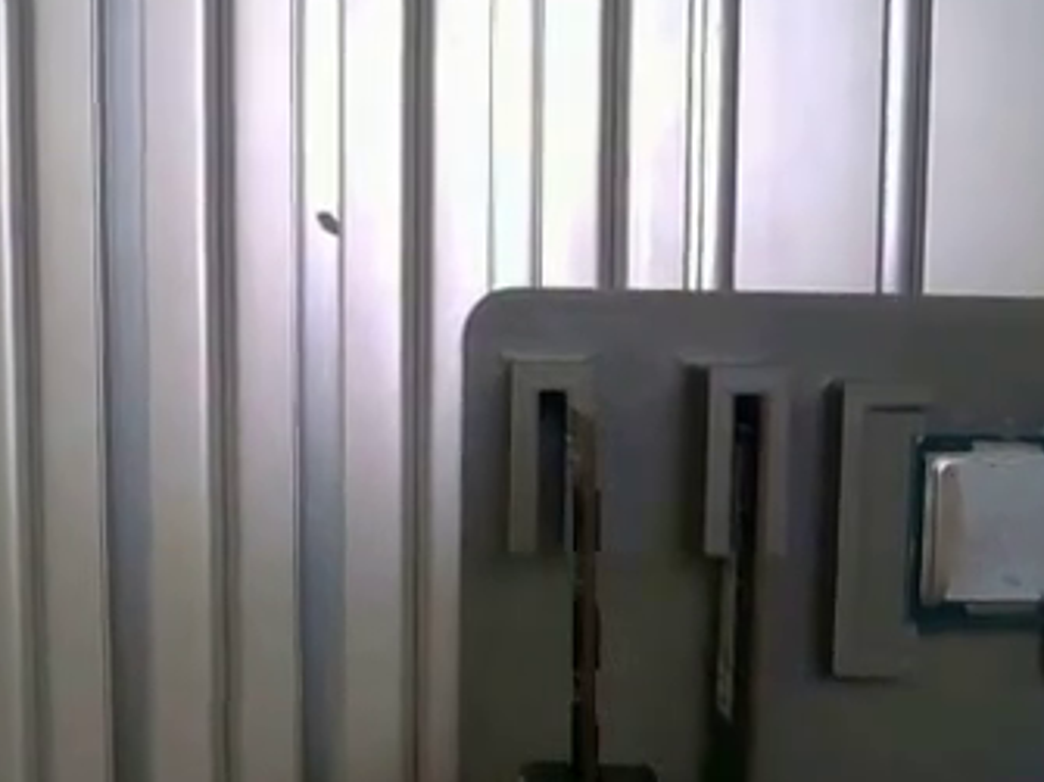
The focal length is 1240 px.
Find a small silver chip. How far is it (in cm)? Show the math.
Pixel: (1001, 500)
Edge pixels: (1001, 612), (1007, 444)
Span in the image = √((1007 - 1001)² + (612 - 444)²) = 168 px
Physical span ≈ 3.3 cm
Distance = focal length · physical span / span in the image = 1240 · 3.3 / 168 = 24.4 cm
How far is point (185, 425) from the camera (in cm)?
25.2
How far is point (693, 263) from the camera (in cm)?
25.0
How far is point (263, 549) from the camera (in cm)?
25.4
